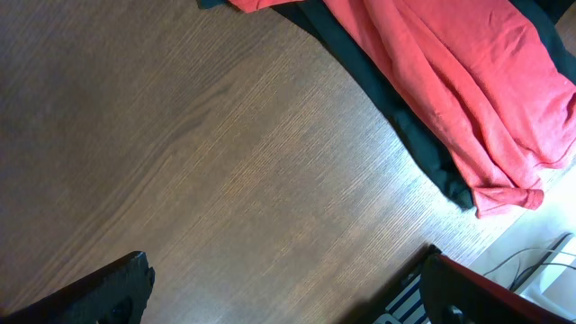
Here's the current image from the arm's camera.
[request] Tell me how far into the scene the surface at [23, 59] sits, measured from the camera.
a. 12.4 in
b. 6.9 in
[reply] a.
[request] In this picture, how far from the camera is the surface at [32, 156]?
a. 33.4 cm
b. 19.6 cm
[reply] a.
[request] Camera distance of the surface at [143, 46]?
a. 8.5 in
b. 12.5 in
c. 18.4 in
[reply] b.
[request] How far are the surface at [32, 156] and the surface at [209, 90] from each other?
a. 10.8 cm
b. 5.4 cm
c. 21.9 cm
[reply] c.
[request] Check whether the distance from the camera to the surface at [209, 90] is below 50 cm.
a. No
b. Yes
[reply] b.
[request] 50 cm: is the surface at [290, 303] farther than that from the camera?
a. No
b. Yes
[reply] a.
